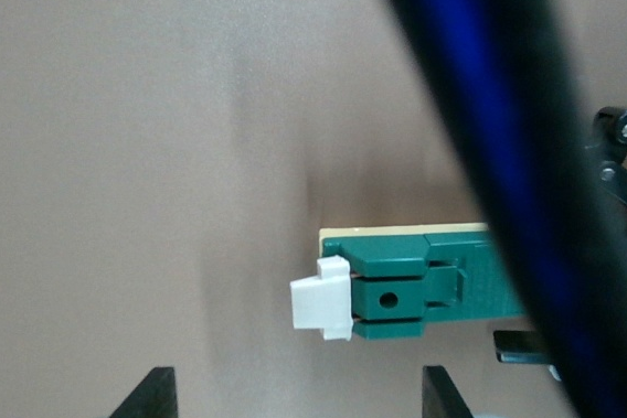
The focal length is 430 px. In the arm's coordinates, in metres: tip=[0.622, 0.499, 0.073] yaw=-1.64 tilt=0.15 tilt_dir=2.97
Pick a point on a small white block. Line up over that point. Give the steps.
Small white block: pixel (320, 298)
Spot straight below the gripper: (303, 335)
Gap right in the picture: about 0.008 m
Gap up in the picture: about 0.019 m
Picture right, in the arm's axes = (cos(yaw), sin(yaw)) = (cos(-1.64), sin(-1.64)) = (-0.069, -0.998)
Picture up, in the arm's axes = (-sin(yaw), cos(yaw)) = (0.998, -0.069)
Move = gap right * picture right + gap up * picture up = 0.008 * (-0.069, -0.998) + 0.019 * (0.998, -0.069) = (0.018, -0.009) m
New position = tip + move = (0.622, 0.499) + (0.018, -0.009) = (0.640, 0.490) m
Length of the move = sqrt(0.018^2 + (-0.009)^2) = 0.02012 m
Lined up before the move (within 0.02 m)? 0.02012 >= 0.02, so no
